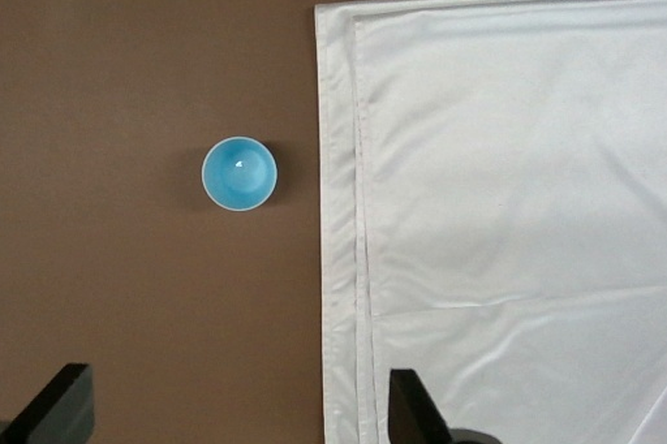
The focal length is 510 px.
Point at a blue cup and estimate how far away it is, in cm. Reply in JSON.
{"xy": [239, 172], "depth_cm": 59.7}
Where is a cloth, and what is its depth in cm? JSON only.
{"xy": [502, 133], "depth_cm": 59.3}
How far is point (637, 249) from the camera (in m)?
0.604
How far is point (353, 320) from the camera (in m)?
0.616
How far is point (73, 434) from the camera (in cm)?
13.7
